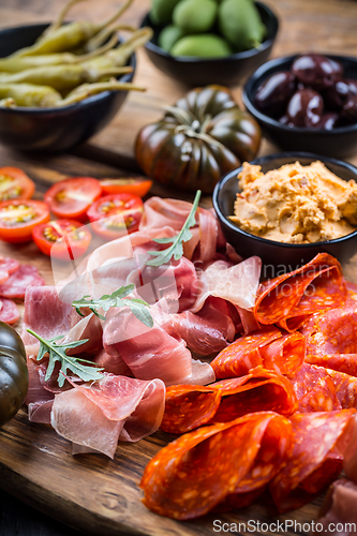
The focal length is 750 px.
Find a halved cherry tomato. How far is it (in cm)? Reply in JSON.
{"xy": [62, 238], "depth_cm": 44.4}
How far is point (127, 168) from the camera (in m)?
0.538
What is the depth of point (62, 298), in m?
0.409
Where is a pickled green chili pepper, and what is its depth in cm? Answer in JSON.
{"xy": [121, 50], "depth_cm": 53.0}
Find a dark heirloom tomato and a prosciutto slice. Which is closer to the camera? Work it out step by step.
Dark heirloom tomato: pixel (197, 140), depth ≈ 49.0 cm
Prosciutto slice: pixel (108, 412), depth ≈ 36.5 cm
Depths: 36.5 < 49.0
Closer to the camera: prosciutto slice
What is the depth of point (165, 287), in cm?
41.2
